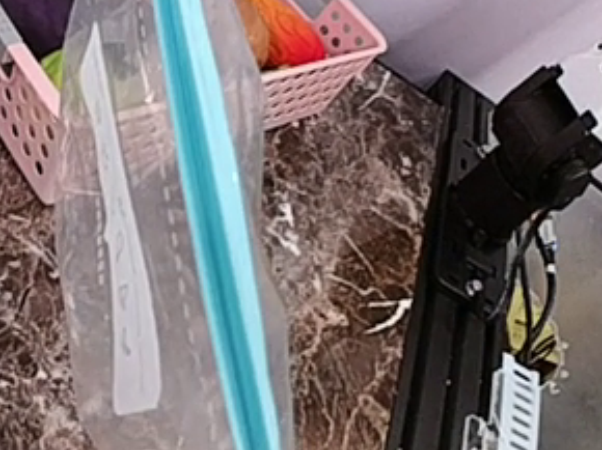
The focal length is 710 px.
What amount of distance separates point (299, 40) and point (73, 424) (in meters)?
0.34

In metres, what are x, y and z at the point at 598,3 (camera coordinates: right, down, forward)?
(0.304, -0.226, 0.660)

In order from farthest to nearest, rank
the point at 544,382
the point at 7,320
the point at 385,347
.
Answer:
the point at 544,382
the point at 385,347
the point at 7,320

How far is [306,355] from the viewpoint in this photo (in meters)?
0.43

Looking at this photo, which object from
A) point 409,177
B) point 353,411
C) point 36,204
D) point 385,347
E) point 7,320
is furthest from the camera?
point 409,177

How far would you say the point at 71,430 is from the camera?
32.7 cm

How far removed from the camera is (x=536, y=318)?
56.9cm

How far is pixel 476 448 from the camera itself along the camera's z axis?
0.45 meters

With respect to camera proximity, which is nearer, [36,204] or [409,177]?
[36,204]

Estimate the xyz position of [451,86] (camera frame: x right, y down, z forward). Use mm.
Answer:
(160, -147, 735)

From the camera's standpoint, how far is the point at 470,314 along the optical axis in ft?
1.74

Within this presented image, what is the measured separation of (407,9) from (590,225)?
298 millimetres

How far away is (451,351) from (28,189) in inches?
12.06

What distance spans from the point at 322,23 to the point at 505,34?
249 mm

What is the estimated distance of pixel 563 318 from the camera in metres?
0.59

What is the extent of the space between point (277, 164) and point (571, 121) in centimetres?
21.8

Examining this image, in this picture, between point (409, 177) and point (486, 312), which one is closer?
point (486, 312)

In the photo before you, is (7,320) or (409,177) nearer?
(7,320)

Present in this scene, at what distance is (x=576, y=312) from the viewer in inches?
23.96

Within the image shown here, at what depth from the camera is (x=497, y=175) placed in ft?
1.80

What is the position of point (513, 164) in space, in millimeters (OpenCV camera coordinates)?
(162, -46, 525)

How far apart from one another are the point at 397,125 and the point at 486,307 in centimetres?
19.1

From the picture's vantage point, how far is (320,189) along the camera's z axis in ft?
1.73
